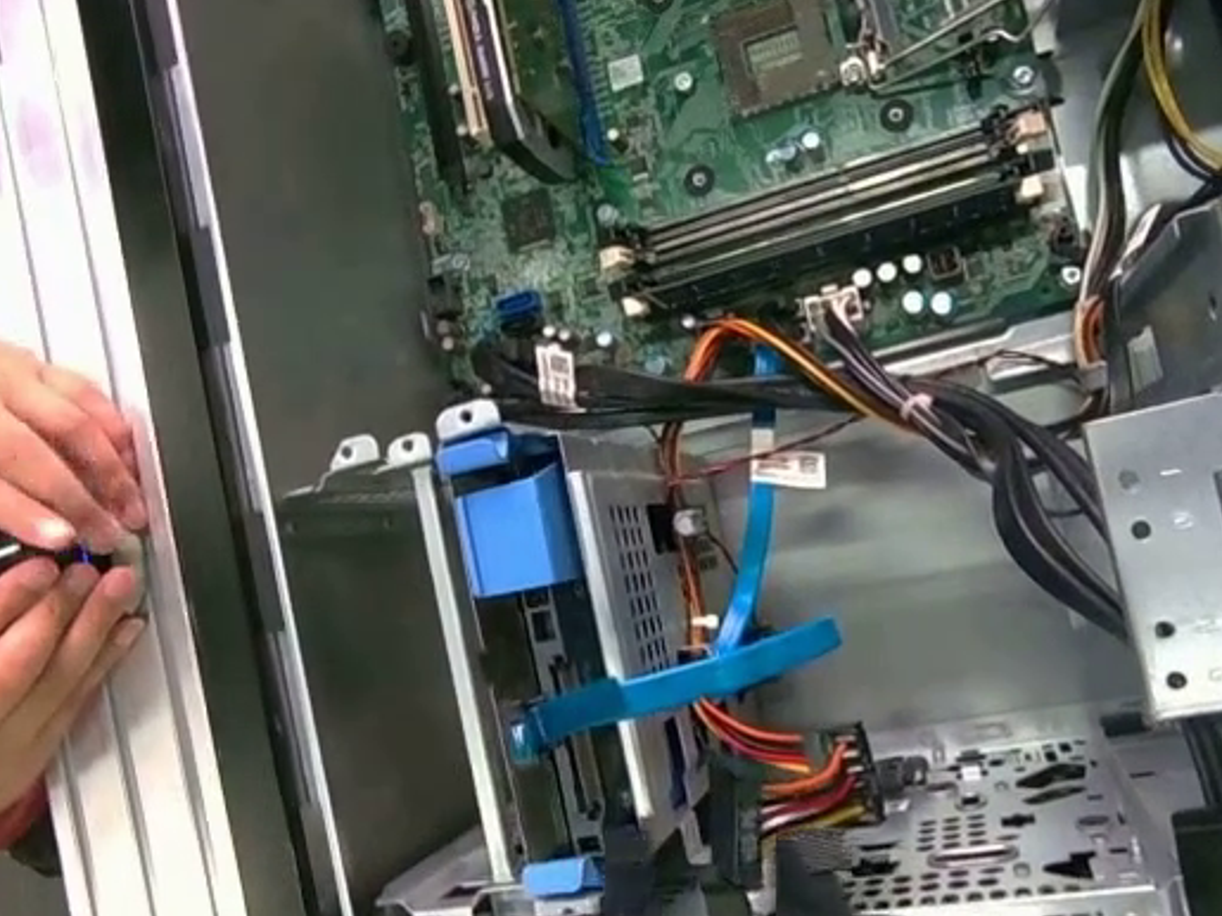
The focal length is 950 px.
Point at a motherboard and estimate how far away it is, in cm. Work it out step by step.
Position in the image: (675, 129)
Edge pixels: (412, 159), (1046, 114)
Span in the image = sqrt((1046 - 412)^2 + (159 - 114)^2) = 636 px
True span ≈ 25.0 cm
Depth = focal length * true span / span in the image = 950 * 25.0 / 636 = 37.3 cm
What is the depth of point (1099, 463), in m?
0.187
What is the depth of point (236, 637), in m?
0.238
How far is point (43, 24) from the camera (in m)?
0.489
